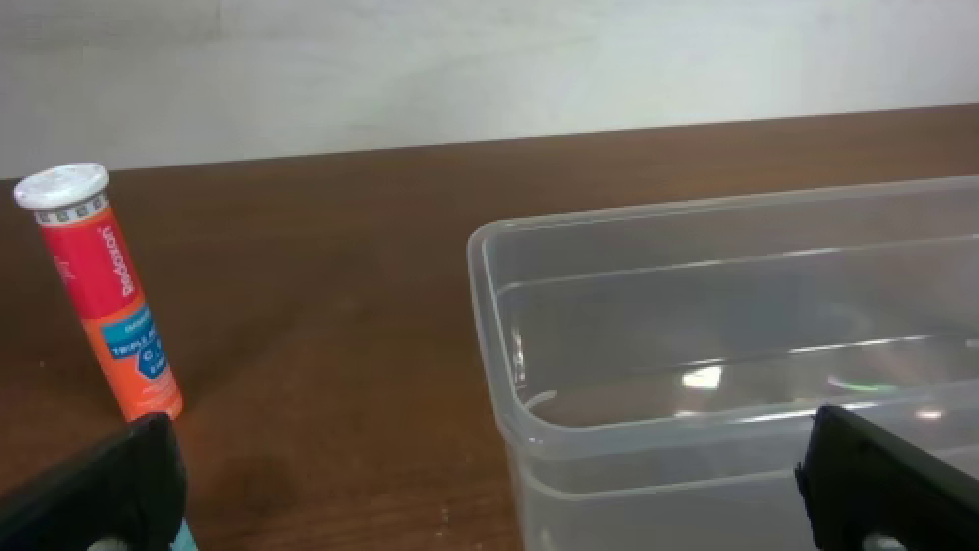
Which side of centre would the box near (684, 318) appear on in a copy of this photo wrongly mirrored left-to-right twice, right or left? Right.
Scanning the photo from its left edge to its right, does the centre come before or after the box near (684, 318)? Before.
